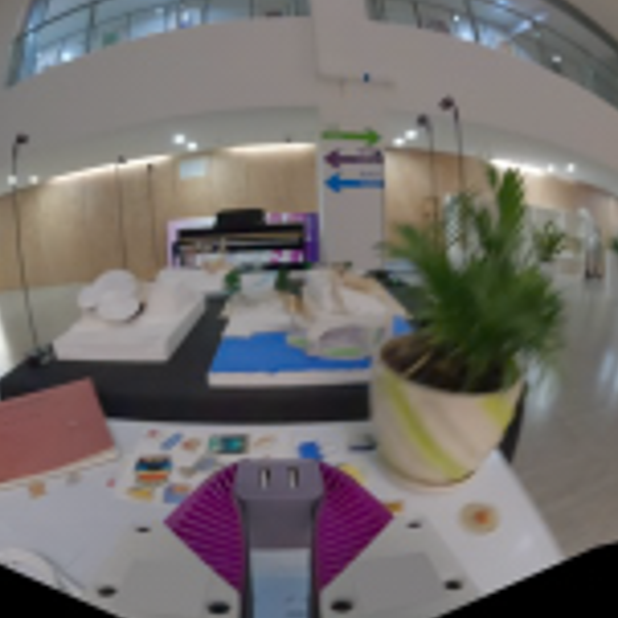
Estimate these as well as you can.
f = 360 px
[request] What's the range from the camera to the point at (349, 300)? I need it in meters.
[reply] That's 1.006 meters.
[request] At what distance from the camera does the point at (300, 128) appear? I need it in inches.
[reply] Depth: 161.4 inches.
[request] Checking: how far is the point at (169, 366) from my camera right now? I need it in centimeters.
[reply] I'd estimate 75.5 centimeters.
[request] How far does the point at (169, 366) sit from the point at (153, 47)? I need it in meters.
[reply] About 3.735 meters apart.
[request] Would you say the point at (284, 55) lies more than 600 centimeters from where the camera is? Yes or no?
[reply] no
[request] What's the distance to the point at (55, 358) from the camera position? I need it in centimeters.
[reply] 76.9 centimeters or so.
